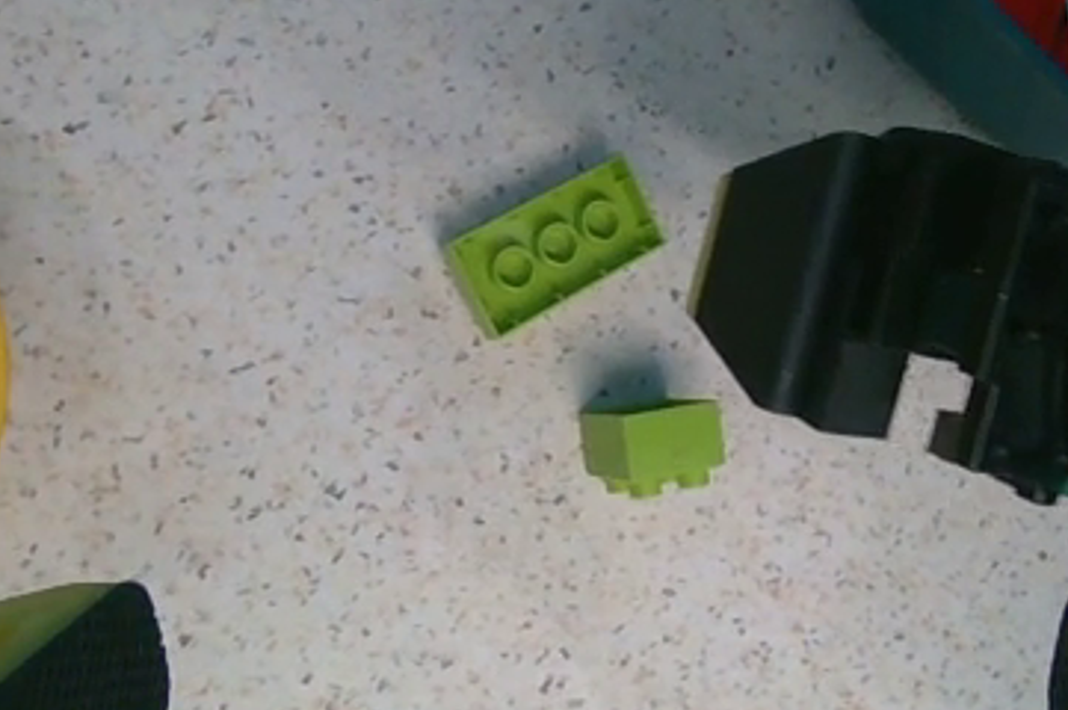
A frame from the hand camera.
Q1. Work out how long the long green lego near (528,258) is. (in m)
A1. 0.063m.

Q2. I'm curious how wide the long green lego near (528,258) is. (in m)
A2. 0.029m.

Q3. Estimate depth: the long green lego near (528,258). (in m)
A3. 0.340m.

